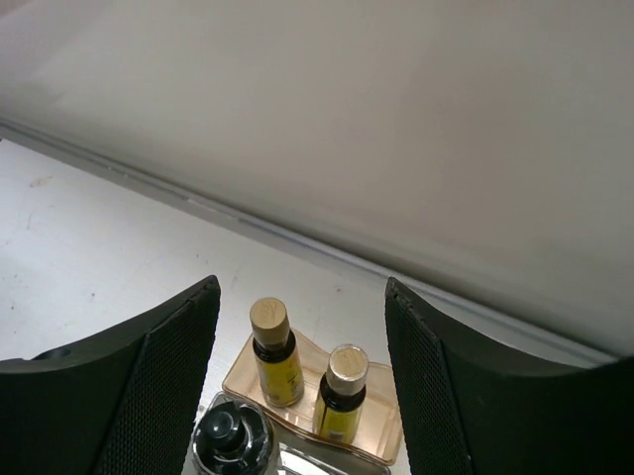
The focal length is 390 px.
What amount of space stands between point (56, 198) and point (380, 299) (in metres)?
0.508

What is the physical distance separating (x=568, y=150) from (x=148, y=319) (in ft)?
1.164

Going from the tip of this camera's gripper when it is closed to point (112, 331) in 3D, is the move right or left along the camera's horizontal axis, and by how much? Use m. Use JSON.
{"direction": "left", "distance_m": 0.043}

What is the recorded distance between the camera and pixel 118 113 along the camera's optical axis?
0.559 metres

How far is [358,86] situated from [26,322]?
46.0 centimetres

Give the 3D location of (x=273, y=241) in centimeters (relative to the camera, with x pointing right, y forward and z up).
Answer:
(-6.1, 55.0, 0.2)

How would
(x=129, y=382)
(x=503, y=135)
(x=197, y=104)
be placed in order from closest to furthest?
(x=129, y=382)
(x=503, y=135)
(x=197, y=104)

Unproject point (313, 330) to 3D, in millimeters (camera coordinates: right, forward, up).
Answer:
(-4, 454, -101)

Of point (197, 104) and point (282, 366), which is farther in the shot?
point (197, 104)

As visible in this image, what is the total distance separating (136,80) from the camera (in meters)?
0.492

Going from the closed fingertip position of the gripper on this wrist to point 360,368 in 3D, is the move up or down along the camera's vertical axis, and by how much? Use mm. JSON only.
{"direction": "down", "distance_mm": 70}

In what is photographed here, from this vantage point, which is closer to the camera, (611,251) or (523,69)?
(523,69)

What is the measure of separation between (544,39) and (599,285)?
26.5cm

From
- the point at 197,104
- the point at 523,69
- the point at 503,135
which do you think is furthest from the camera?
the point at 197,104

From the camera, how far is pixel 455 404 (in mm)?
73

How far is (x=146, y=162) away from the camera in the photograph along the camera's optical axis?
2.049 ft

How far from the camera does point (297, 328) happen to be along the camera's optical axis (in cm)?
45.5

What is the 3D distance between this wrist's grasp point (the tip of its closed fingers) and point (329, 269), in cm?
36.7

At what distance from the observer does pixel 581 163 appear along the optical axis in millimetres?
328

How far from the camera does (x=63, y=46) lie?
50.3cm

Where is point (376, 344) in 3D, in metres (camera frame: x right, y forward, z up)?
(0.068, 0.444, -0.116)

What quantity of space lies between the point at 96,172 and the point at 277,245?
343 mm

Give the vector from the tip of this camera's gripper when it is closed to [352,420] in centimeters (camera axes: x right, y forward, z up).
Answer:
(3.4, 16.3, -12.7)

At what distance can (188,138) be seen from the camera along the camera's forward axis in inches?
20.85

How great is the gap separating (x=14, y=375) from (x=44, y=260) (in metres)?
0.564

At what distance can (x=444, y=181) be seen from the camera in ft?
1.313

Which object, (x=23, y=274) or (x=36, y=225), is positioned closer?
(x=23, y=274)
